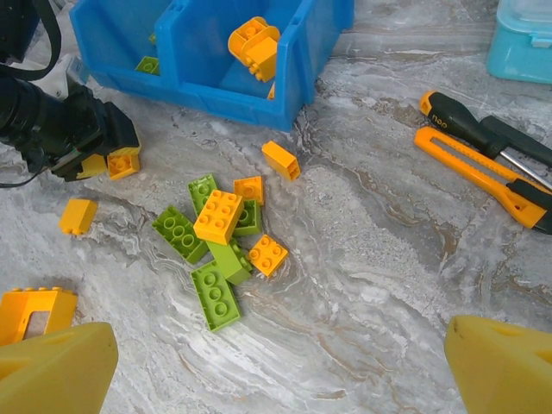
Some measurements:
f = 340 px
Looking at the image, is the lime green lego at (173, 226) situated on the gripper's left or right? left
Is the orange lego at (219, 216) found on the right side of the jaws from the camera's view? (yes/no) no
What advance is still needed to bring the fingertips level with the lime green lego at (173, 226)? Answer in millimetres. 246
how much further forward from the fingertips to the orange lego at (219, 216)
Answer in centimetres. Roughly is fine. 22
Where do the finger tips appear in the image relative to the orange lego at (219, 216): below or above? below
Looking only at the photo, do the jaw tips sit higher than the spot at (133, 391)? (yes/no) yes
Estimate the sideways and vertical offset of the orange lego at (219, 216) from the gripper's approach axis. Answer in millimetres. 55 left / 72 down
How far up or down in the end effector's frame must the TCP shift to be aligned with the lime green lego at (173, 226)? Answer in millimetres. 99 down
